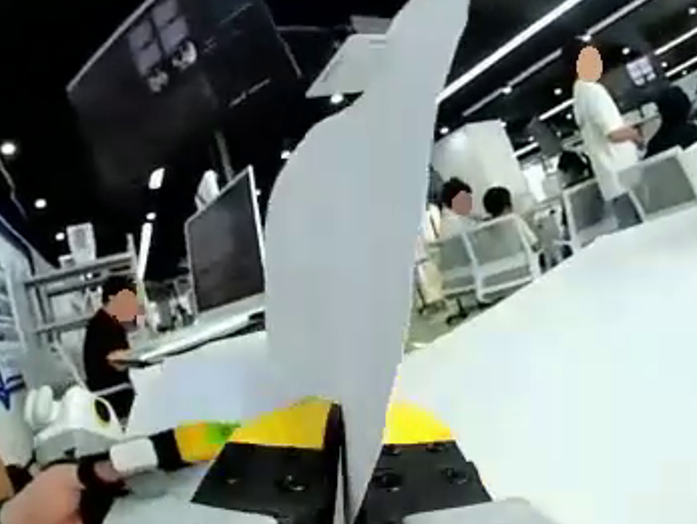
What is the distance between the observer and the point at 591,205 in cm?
228.1

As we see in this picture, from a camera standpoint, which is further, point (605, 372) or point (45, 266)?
point (45, 266)

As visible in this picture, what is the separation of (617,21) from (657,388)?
5.668 metres

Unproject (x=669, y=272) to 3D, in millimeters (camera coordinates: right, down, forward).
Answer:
(441, 29, 461)

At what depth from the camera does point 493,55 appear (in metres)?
4.017

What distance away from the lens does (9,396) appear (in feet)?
7.814

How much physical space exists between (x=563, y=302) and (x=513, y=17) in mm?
4091

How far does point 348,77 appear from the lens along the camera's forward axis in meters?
3.340

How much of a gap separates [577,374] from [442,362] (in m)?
0.230

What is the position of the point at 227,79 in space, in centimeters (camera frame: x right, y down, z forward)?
(-22.3, -33.3, 70.4)

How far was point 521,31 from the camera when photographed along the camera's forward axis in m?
3.654

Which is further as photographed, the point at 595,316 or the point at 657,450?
the point at 595,316

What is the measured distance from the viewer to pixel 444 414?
37.5cm

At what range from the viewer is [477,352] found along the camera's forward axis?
530mm

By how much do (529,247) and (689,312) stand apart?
2474mm

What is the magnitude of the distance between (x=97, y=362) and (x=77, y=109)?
182.9cm

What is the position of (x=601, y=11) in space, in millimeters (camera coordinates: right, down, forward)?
(3073, -2866, 3712)

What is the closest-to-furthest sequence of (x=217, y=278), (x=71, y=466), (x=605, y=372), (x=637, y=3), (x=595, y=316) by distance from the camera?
1. (x=71, y=466)
2. (x=605, y=372)
3. (x=595, y=316)
4. (x=217, y=278)
5. (x=637, y=3)

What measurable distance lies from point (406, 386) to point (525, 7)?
426.0 centimetres

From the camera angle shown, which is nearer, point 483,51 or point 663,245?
point 663,245

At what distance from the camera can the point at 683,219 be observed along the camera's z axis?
0.710 metres

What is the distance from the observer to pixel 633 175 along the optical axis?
180.7 centimetres

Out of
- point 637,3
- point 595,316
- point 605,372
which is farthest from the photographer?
point 637,3
